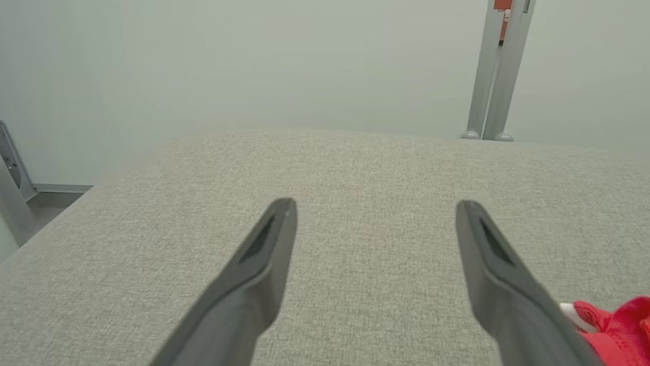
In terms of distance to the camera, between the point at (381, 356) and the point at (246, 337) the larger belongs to the point at (381, 356).
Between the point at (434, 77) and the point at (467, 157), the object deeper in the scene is the point at (434, 77).
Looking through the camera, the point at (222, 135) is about 50 centimetres away.
